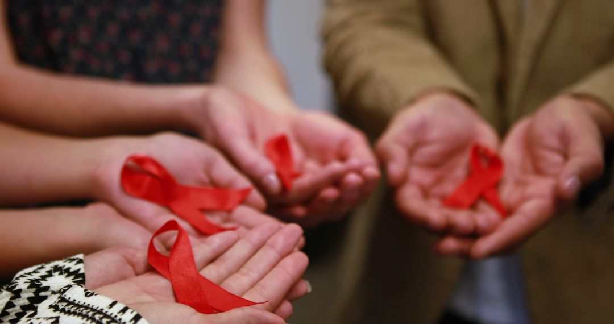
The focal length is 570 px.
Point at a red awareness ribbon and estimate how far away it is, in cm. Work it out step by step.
Pixel: (177, 193)
Opposite edges: (122, 171), (229, 210)
Span in the image = sqrt((229 - 122)^2 + (210 - 171)^2) = 114 px
Actual span ≈ 8.5 cm
Distance = focal length * actual span / span in the image = 570 * 8.5 / 114 = 42.5 cm
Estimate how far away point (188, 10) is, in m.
0.546
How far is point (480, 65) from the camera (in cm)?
58.1
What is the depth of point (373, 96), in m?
0.572
